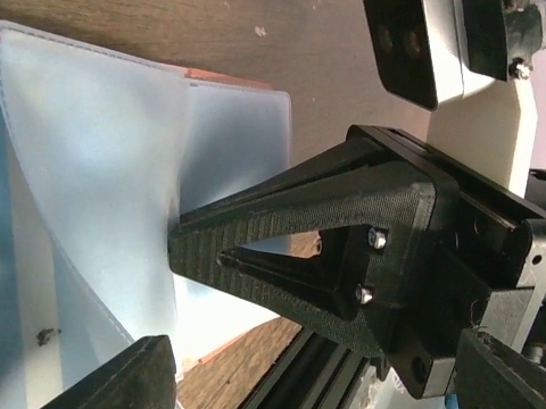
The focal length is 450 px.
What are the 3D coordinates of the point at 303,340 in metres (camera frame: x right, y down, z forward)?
(0.018, 0.078, 0.258)

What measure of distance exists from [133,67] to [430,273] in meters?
0.109

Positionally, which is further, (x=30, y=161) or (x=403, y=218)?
(x=403, y=218)

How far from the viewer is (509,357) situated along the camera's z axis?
0.242ft

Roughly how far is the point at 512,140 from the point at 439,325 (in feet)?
0.206

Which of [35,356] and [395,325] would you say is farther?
[395,325]

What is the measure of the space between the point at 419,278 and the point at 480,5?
0.272 ft

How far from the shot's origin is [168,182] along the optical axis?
14.0 cm

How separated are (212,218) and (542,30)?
0.108 m

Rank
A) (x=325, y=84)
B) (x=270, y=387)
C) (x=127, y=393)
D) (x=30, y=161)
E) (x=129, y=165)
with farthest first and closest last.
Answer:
(x=325, y=84) > (x=270, y=387) > (x=129, y=165) > (x=30, y=161) > (x=127, y=393)

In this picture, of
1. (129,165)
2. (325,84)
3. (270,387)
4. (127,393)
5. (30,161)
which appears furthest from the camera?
(325,84)

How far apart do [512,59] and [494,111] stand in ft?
0.082

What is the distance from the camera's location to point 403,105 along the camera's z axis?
423 millimetres

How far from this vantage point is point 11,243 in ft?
0.341

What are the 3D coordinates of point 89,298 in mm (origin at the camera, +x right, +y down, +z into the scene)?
(-48, 24, 120)

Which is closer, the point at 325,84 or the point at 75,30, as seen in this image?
the point at 75,30

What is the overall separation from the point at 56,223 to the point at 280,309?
2.80 inches

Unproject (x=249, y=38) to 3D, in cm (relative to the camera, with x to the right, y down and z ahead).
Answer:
(-1.0, -7.0, 18.9)

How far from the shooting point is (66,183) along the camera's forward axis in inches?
4.45

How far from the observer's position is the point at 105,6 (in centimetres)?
12.6

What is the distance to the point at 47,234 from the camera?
0.111m

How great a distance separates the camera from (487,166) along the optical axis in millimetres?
143

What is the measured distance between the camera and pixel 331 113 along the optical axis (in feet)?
0.886
